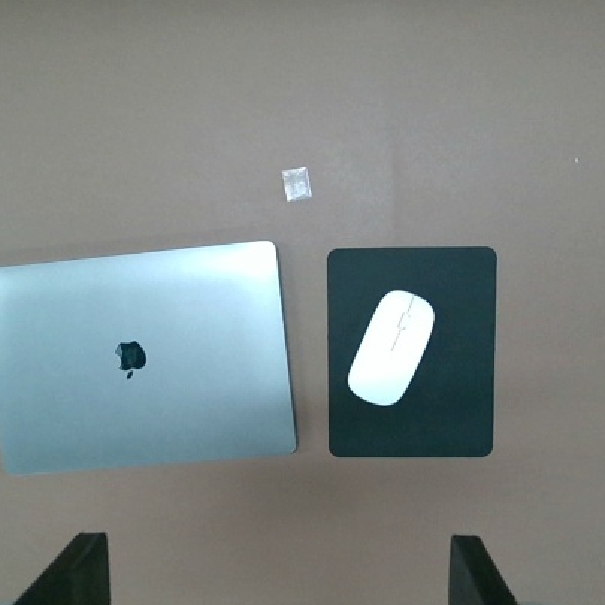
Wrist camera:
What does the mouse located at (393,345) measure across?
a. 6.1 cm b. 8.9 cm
a. 6.1 cm
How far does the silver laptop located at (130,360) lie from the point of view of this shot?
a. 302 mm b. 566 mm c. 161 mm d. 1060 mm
b. 566 mm
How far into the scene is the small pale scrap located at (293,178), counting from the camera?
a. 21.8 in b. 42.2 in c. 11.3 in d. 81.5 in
a. 21.8 in
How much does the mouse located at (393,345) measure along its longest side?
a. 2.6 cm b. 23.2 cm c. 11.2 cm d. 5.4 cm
c. 11.2 cm
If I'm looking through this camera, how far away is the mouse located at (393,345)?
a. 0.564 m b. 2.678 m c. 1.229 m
a. 0.564 m
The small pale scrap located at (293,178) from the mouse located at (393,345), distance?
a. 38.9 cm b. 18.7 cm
b. 18.7 cm
